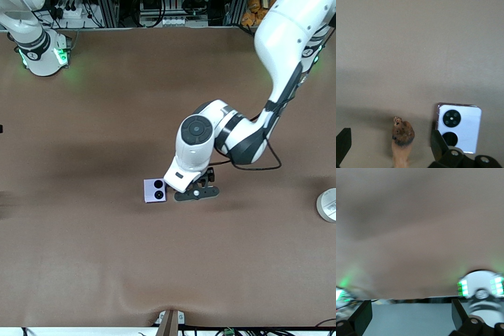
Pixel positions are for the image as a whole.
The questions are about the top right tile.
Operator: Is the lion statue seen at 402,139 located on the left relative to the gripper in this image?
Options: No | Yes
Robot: No
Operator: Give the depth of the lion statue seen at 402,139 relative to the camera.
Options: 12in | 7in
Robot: 7in
